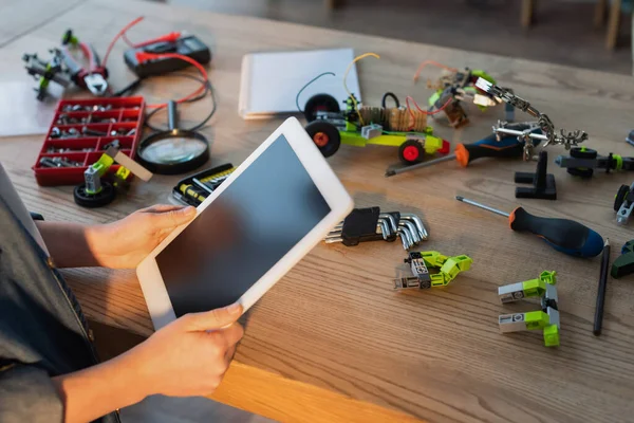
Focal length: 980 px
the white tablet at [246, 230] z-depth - 99.4 centimeters.
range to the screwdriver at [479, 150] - 119.6 centimeters.
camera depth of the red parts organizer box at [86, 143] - 122.8 centimeters.
